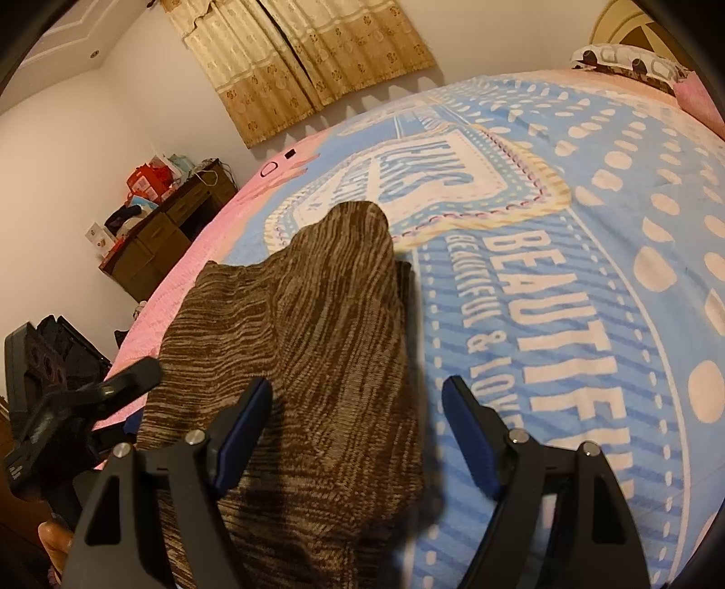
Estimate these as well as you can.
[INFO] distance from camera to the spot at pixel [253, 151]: 179.3 cm
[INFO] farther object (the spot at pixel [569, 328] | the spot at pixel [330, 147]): the spot at pixel [330, 147]
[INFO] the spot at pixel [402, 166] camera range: 28.7 cm
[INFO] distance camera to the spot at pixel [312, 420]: 9.5 cm
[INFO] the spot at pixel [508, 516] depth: 4.1 cm
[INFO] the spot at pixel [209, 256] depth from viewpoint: 38.2 cm
